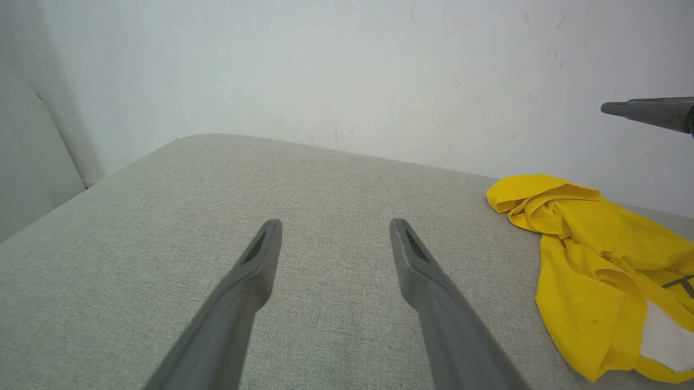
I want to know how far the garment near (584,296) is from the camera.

roughly 7.7in

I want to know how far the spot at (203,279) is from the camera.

roughly 8.6in

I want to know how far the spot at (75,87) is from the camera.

roughly 26.5in

